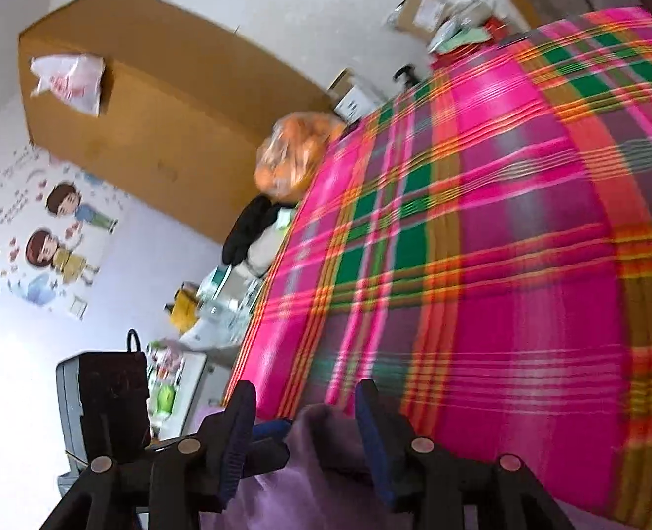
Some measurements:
In this image, which is closer: point (129, 221) or point (169, 461)?
point (169, 461)
how far away is point (508, 419) from the camera in this shot
Answer in centimetres. Leave out the unit.
11.0
distance from point (279, 372) to point (98, 228)? Answer in centimetres. Leave out the unit.
150.9
Find the real distance, not the image one, between point (264, 453) and point (129, 221). Answer in centimetres. Leave out the unit.
161.8
What is the depth value of point (508, 397)? Answer in centimetres. Leave out the unit.
11.6
